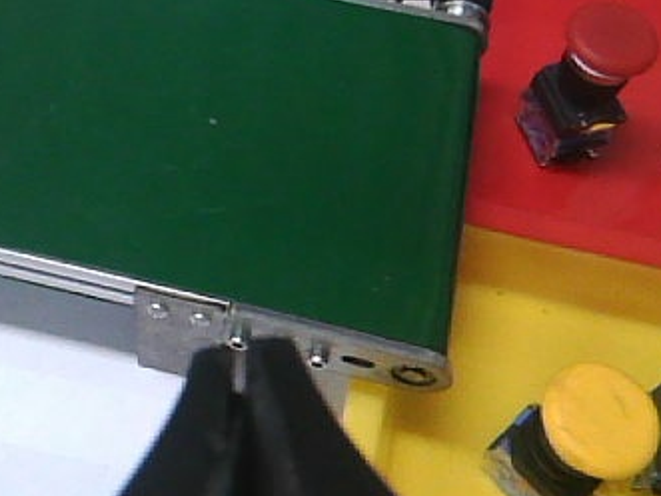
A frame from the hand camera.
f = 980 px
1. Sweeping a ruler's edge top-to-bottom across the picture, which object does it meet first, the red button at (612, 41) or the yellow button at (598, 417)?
the red button
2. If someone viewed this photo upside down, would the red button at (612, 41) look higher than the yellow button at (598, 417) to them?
no
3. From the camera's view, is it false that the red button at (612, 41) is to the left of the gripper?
yes
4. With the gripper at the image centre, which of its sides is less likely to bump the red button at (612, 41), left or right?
left
